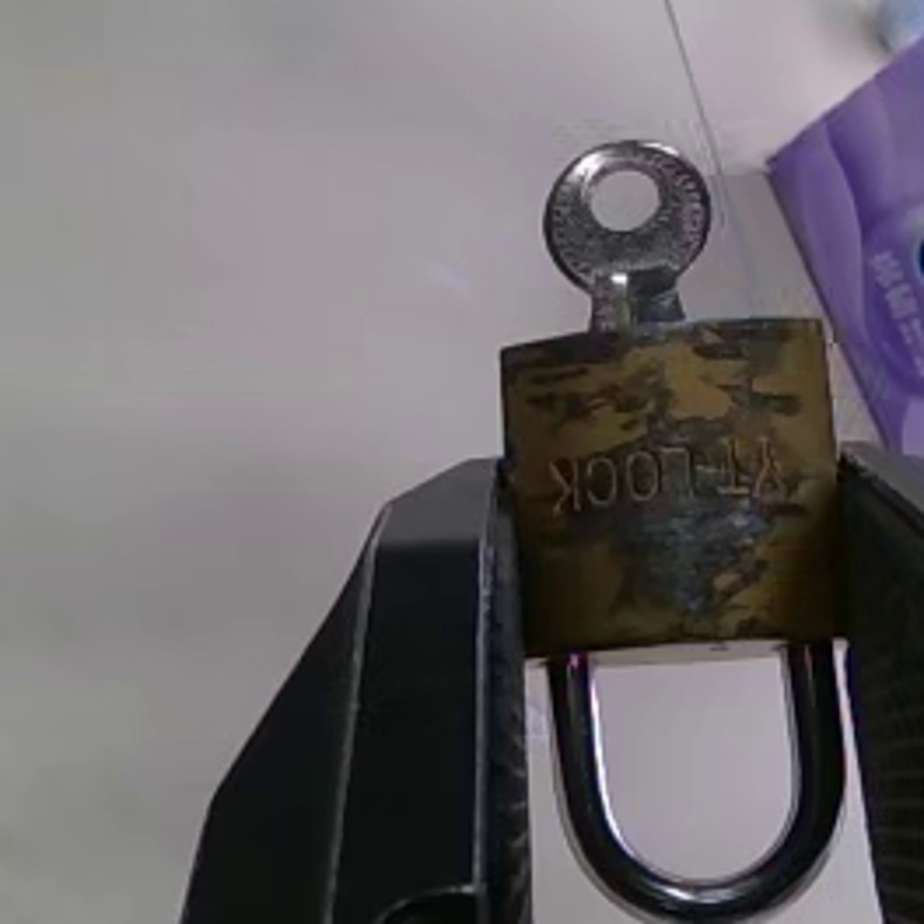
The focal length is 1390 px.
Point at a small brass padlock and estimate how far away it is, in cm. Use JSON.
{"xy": [673, 463], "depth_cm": 9.4}
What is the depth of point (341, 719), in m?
0.069
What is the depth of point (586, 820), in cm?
10.7
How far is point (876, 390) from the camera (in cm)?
34.4
